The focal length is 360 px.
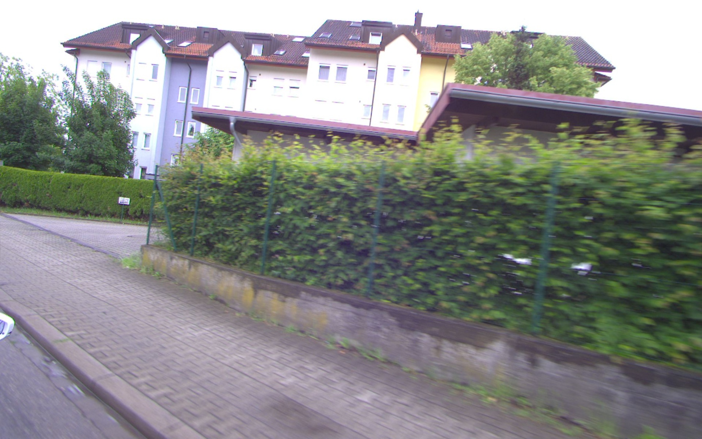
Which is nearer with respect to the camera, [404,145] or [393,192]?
[404,145]

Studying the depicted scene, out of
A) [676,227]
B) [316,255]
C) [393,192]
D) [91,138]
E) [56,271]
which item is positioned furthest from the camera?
[91,138]

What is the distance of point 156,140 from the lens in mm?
30263

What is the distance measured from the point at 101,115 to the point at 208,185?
2459cm

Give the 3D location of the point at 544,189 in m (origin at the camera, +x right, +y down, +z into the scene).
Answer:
(1.94, -0.39, 3.65)

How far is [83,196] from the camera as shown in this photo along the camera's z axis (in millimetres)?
17355

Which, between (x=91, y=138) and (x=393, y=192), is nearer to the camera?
(x=393, y=192)

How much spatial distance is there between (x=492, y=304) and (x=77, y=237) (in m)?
12.2

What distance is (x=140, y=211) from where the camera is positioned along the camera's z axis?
17264mm

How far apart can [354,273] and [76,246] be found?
840 centimetres

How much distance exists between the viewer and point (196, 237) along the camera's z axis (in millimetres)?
6583

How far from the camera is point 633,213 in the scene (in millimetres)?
3173

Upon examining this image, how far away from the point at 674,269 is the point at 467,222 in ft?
5.80

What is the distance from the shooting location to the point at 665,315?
3.10 m

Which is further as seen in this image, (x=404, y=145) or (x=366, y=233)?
(x=366, y=233)

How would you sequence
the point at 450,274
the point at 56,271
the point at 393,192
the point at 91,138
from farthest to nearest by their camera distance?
the point at 91,138, the point at 56,271, the point at 393,192, the point at 450,274

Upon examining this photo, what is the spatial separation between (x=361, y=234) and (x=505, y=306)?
71.5 inches

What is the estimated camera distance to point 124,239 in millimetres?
11341

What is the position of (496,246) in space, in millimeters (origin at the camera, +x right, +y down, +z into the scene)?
(1506, 176, 3768)

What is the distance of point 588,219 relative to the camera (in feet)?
11.8

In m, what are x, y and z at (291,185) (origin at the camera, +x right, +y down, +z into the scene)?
(-0.88, -0.60, 5.15)

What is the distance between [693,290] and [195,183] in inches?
275

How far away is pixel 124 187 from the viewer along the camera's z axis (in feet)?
57.0
